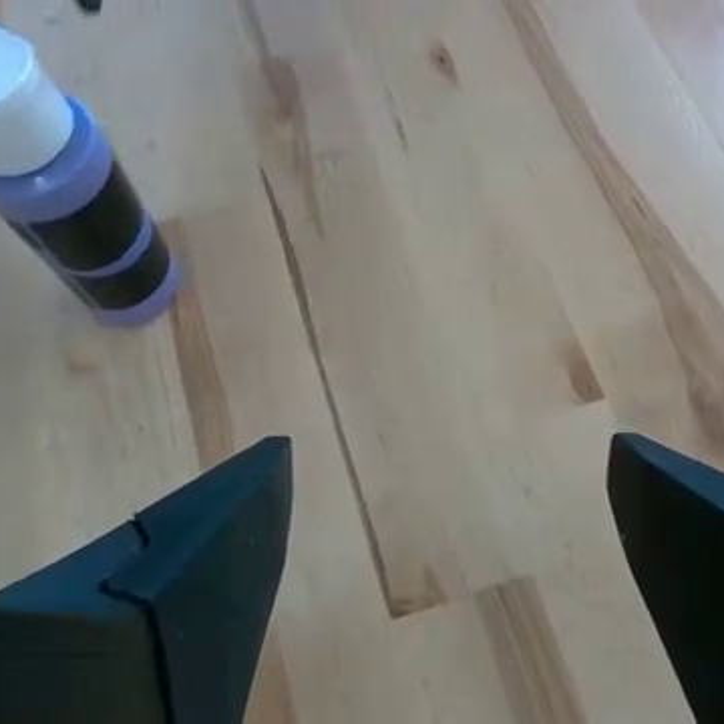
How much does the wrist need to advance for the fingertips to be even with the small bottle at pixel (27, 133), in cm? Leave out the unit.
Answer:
5.6
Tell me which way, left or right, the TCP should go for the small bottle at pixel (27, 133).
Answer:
left
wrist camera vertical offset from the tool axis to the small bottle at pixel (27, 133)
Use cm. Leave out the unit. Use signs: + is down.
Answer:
-5.2
